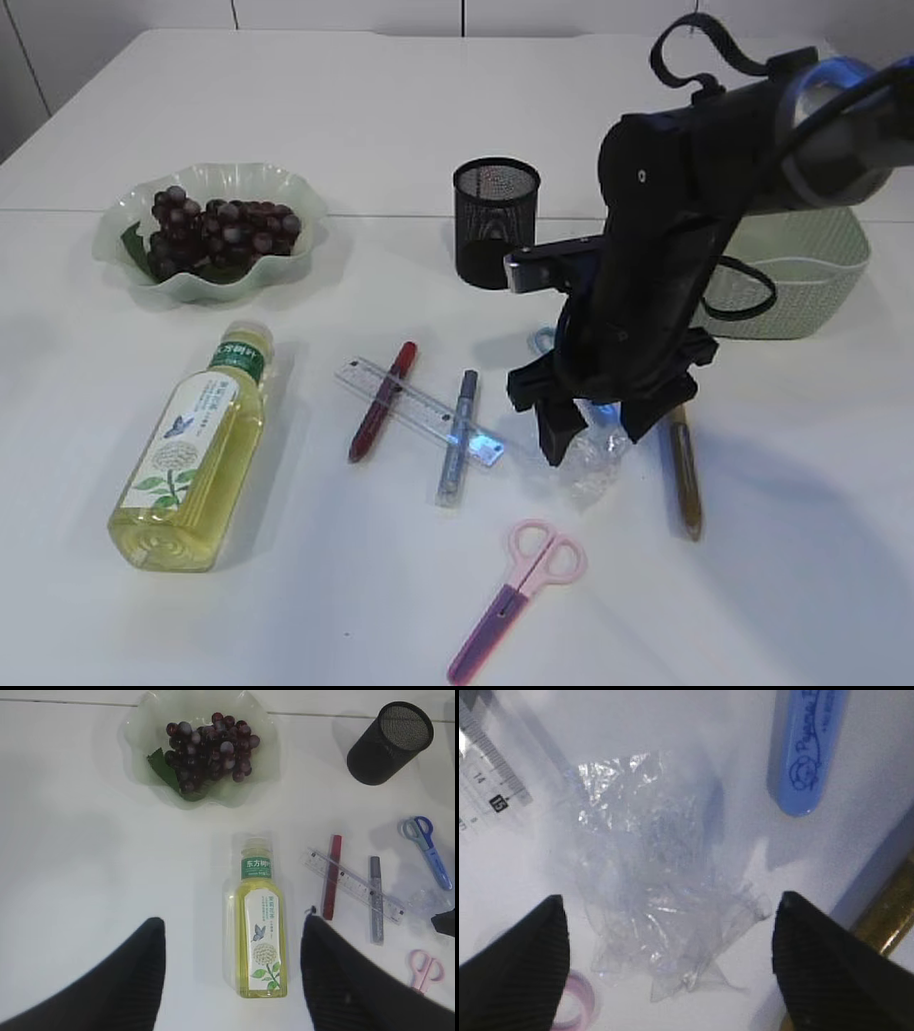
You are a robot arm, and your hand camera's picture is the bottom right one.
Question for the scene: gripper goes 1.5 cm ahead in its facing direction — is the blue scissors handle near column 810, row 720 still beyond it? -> Yes
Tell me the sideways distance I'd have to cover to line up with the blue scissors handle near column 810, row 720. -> Right 4.6 cm
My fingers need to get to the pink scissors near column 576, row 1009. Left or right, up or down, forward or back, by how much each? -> Left 3.9 cm, down 7.3 cm, forward 2.7 cm
